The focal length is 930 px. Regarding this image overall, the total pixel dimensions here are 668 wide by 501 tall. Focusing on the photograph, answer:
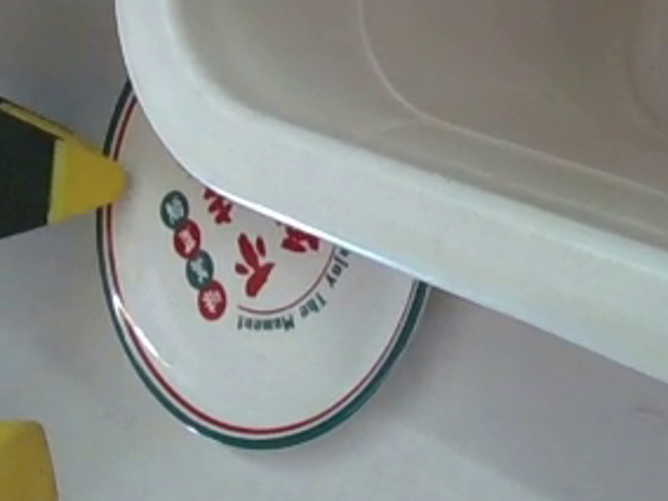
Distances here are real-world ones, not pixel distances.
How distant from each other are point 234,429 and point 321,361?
0.174 ft

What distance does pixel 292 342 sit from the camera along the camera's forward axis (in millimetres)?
368

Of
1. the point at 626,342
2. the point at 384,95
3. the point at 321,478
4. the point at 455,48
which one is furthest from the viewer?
the point at 321,478

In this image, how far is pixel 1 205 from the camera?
0.38 m

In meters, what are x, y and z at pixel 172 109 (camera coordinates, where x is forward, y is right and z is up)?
(0.146, -0.025, 0.022)

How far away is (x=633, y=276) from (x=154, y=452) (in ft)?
1.15

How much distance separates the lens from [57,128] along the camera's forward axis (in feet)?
1.36

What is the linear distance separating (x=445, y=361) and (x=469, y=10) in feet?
0.51

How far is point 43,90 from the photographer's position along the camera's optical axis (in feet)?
1.55

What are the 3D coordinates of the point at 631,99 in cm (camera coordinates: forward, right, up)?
(25.6, 8.4, 4.3)

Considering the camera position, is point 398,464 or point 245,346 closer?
point 398,464

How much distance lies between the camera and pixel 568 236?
0.10 m

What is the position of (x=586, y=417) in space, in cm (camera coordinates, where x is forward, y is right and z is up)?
(29.2, 7.9, -5.1)

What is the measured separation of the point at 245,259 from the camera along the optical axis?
38.4 centimetres

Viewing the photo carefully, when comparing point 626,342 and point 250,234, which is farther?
point 250,234

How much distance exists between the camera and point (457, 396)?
0.32 metres

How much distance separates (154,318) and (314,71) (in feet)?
0.90

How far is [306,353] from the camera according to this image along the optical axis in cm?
36.4

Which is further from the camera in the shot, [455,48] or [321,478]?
[321,478]

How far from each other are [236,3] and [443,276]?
6.8cm

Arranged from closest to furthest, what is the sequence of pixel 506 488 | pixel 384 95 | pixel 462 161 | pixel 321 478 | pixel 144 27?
pixel 462 161 → pixel 144 27 → pixel 384 95 → pixel 506 488 → pixel 321 478

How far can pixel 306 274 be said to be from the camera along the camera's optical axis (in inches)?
14.31

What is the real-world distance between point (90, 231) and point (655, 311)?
38.1 centimetres
